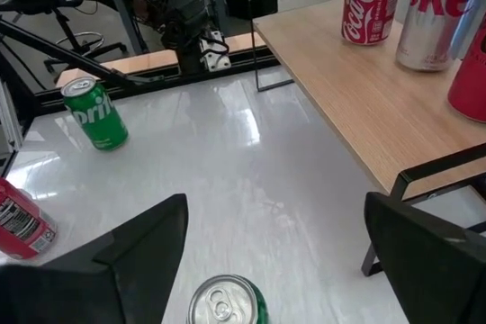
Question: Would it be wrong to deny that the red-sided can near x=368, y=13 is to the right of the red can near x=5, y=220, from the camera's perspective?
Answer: yes

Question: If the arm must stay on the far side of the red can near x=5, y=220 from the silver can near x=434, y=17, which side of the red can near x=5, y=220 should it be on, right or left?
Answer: left

